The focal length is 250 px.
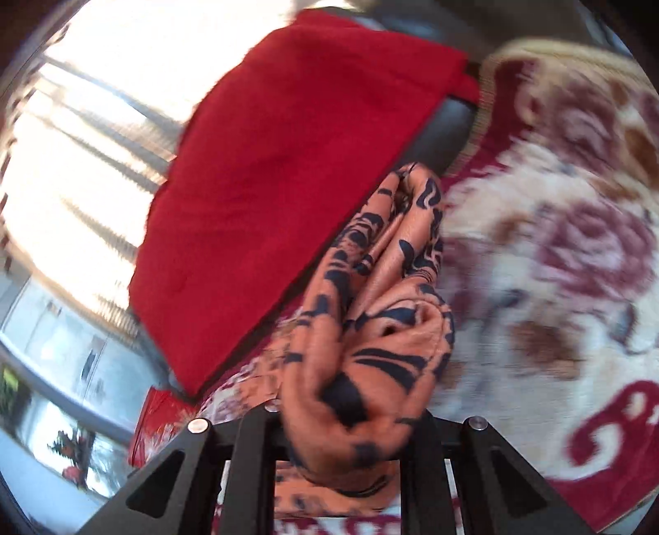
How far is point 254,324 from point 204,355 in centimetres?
24.8

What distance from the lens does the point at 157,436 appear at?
0.53 meters

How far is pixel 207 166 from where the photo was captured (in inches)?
19.76

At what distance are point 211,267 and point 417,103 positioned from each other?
1.908ft

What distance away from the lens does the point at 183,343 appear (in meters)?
0.71

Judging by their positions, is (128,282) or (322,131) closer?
(322,131)

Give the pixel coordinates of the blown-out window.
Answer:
(74, 136)

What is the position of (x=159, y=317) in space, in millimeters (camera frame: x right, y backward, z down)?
(-616, -736, 96)

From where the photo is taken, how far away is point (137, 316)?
82.4 centimetres

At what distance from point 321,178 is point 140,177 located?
77.3 centimetres

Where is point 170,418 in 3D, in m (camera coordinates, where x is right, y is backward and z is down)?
(-0.512, -0.597, 0.404)

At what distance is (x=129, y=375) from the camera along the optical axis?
1033 millimetres

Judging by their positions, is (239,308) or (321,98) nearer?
(321,98)

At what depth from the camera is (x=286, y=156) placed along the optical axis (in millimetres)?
441

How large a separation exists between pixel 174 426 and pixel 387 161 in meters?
0.90

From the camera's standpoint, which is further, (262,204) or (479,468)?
(262,204)

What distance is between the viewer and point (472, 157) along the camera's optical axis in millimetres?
315

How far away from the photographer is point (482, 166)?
285 millimetres
